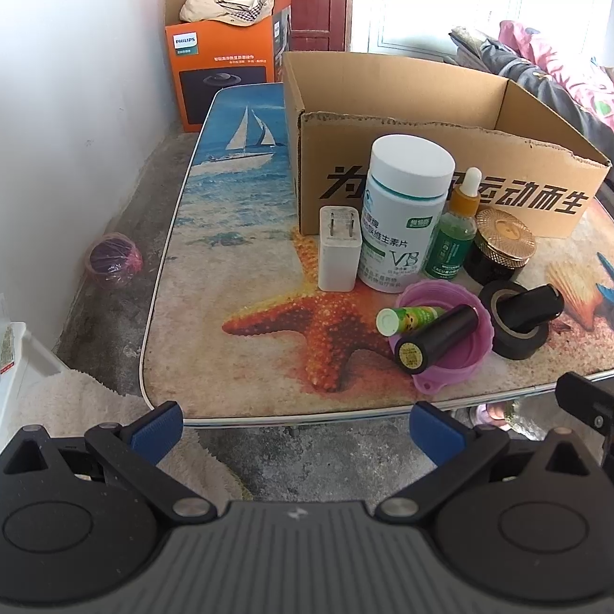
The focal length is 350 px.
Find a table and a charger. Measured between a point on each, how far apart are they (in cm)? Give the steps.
Table: at (245, 264), depth ≈ 27.3 cm
Charger: at (339, 250), depth ≈ 22.2 cm
Offset in the image plane ≈ 6.7 cm
Depth offset = 27.3 − 22.2 = 5.1 cm
Straight-line distance = √(offset in the image plane² + depth offset²) = √(6.7² + 5.1²) = 8.4 cm
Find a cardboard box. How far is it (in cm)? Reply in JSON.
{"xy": [529, 188], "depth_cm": 24.1}
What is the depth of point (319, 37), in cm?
150.3
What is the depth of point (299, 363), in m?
0.22
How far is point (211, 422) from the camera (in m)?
0.20
